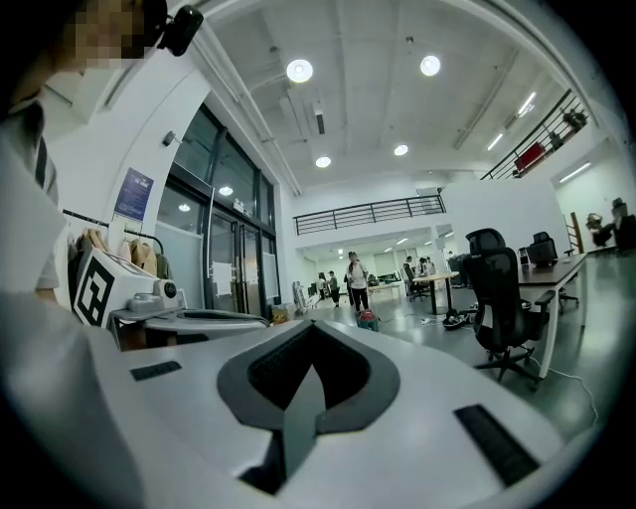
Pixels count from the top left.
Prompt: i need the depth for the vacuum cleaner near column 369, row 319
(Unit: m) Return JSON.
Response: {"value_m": 2.20}

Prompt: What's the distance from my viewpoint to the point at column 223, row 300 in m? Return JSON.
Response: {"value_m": 2.27}

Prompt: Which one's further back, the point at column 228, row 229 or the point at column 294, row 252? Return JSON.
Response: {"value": "point at column 294, row 252"}

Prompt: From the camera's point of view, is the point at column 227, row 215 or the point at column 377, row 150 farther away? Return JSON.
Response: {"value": "point at column 377, row 150"}

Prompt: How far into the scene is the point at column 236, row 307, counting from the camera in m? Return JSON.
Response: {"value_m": 2.54}

